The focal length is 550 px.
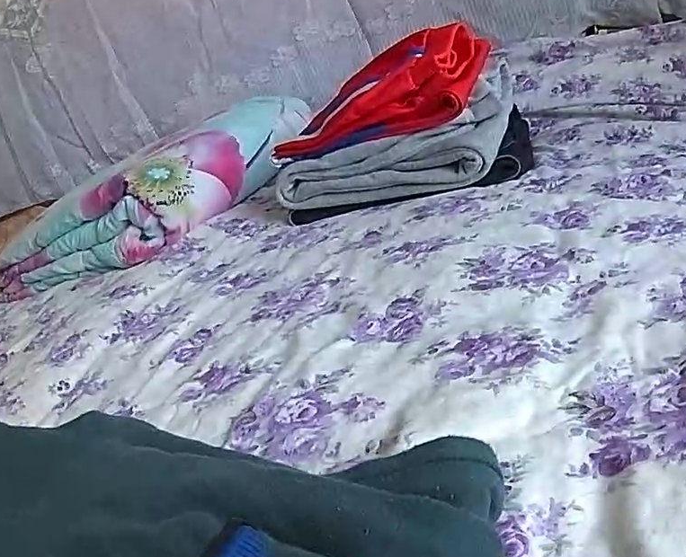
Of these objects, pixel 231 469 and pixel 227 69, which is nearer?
pixel 231 469

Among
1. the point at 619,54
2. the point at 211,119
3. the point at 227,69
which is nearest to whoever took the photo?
the point at 619,54

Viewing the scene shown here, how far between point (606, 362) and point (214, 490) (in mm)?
162

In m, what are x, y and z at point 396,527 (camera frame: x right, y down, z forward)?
(0.012, 0.061, 0.126)

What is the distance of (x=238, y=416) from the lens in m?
0.264

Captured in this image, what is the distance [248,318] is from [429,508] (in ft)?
0.904

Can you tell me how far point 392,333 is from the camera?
0.291 meters

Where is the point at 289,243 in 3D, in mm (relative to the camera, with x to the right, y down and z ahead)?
(-52, -34, 528)

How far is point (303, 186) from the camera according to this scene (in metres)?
0.583

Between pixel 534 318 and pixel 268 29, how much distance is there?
83.2 cm

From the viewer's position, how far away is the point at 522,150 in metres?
0.577

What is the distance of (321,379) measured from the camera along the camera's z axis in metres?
0.265

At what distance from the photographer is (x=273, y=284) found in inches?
17.19

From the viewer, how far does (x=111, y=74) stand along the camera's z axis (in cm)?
100.9

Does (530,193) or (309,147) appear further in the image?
(309,147)

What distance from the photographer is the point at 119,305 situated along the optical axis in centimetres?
49.9

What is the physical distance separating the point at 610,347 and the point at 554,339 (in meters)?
0.027

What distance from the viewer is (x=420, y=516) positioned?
0.415ft

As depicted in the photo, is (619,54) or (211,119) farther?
(211,119)

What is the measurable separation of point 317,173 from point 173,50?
1.958 ft

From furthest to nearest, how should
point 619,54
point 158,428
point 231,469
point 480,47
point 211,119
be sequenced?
1. point 211,119
2. point 619,54
3. point 480,47
4. point 158,428
5. point 231,469

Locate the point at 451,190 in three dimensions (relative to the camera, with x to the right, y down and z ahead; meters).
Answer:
(0.102, -0.087, 0.524)

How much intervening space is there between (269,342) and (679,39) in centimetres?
68.5
